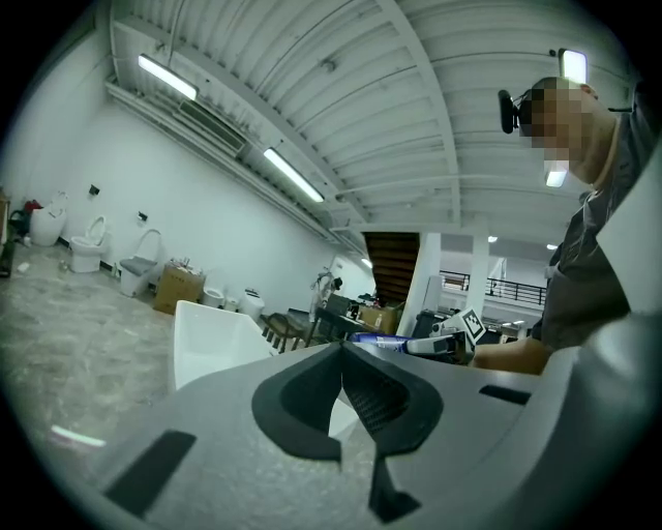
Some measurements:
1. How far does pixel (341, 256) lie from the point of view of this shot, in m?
About 5.01 m from the camera.
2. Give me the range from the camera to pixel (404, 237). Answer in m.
I'd estimate 3.07 m.
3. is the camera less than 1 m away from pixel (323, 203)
No.
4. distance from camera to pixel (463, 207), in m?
1.86 m, roughly.
